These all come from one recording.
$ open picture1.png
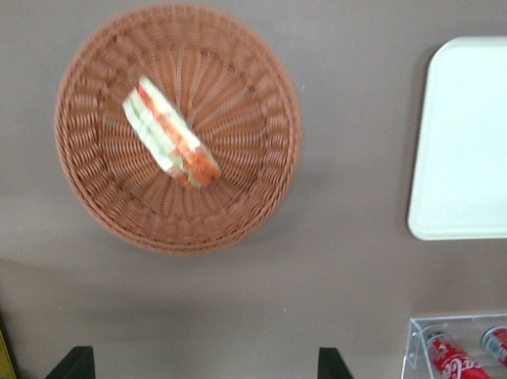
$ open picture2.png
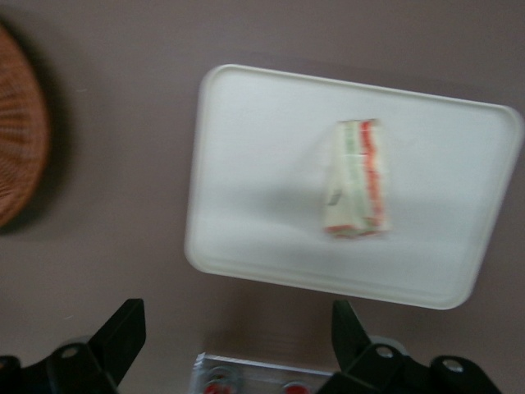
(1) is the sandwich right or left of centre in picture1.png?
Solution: left
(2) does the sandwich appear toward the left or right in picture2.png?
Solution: right
